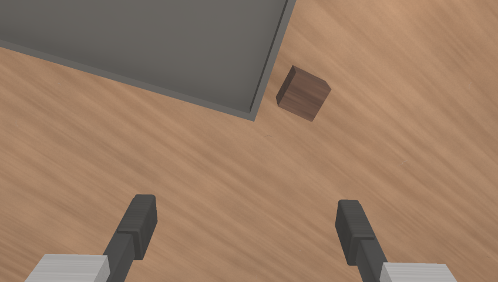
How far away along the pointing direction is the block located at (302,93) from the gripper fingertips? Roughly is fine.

Around 10 cm

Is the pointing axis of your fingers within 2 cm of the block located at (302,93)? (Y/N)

N

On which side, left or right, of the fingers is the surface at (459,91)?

Right

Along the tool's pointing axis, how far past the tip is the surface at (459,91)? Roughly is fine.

Around 12 cm

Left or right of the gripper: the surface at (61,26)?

Left

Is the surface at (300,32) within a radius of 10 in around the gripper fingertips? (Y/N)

Y

